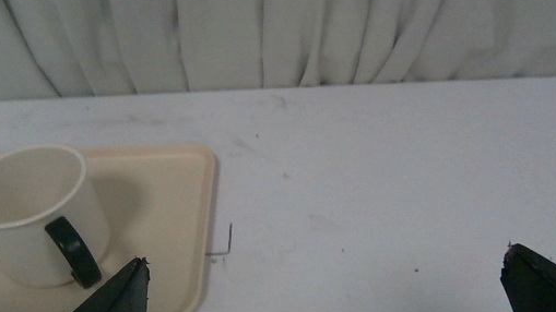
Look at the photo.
the mug depth along approach from fingertips ... 16.8 cm
the mug sideways distance from gripper ... 18.4 cm to the left
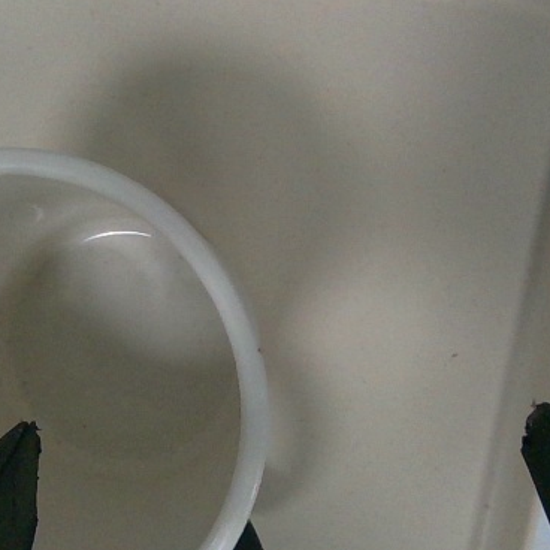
the mug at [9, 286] depth along approach from fingertips ... 9.0 cm
the mug sideways distance from gripper ... 7.2 cm to the left
